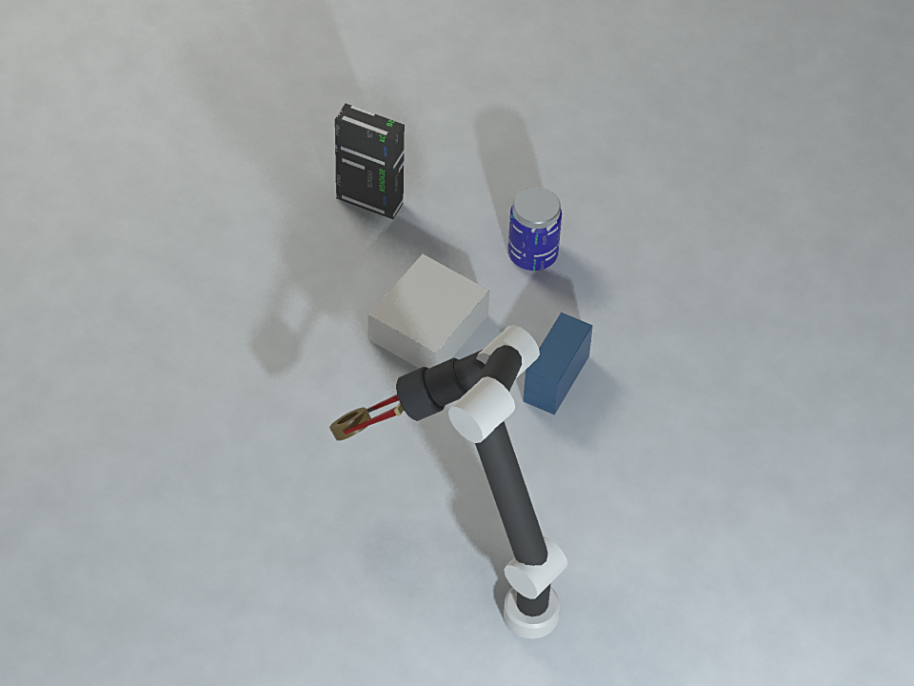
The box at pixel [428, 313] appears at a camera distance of 12.2 ft.
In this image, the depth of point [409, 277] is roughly 12.3 ft.
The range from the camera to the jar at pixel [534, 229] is 12.4 ft.
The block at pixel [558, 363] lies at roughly 12.0 ft from the camera.
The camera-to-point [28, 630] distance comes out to 11.4 ft.
